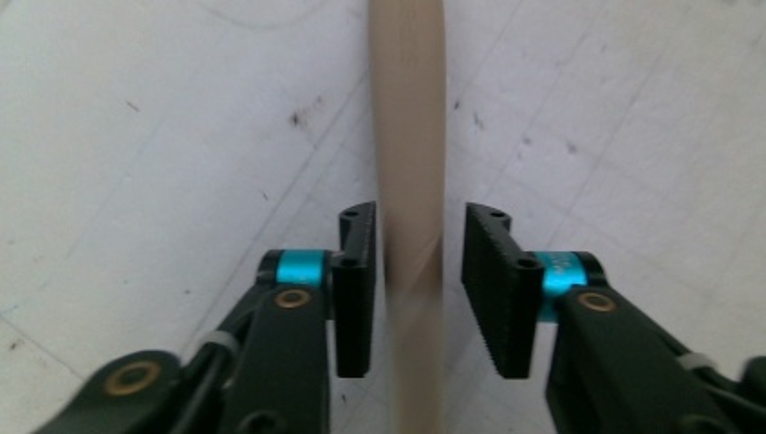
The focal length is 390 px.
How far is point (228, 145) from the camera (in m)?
0.128
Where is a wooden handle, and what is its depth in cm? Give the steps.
Location: (407, 69)
Edges: (383, 217), (441, 217)
Apparent span = 441 - 383 = 58 px
True span ≈ 1.4 cm
Depth = focal length · true span / apparent span = 390 · 1.4 / 58 = 9.4 cm
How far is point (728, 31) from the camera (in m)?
0.125
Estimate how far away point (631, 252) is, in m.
0.116
